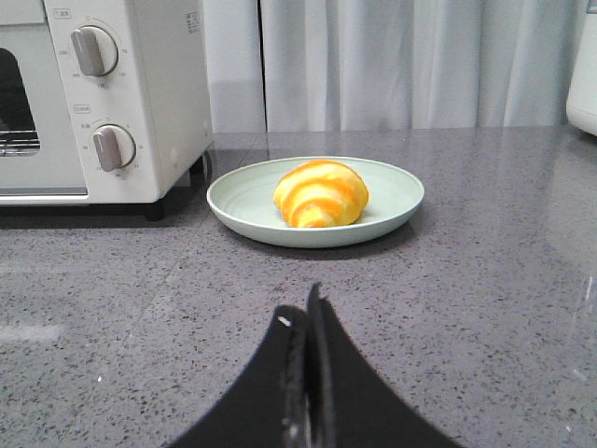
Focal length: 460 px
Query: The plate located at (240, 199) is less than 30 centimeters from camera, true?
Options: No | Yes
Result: No
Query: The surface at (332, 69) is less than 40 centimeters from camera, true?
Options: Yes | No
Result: No
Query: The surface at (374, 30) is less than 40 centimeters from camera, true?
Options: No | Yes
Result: No
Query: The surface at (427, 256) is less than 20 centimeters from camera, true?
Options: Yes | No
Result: No
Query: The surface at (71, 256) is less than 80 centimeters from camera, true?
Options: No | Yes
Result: Yes
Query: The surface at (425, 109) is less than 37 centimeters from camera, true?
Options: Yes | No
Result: No
